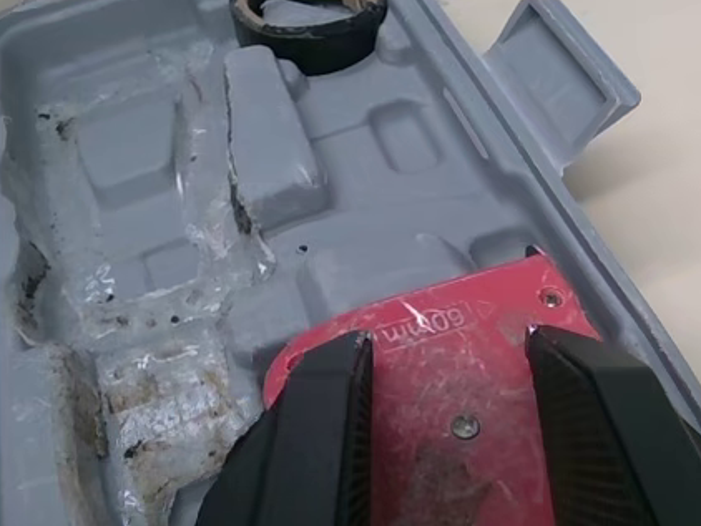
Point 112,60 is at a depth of 20.1 cm.
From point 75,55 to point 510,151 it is 13.8 cm.
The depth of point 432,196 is 14.9 cm.
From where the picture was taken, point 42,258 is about 15.6 cm away.
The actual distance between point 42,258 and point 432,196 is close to 9.2 cm.
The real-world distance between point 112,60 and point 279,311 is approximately 11.2 cm.
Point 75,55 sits 20.3 cm from the camera.
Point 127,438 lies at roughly 12.9 cm from the camera.
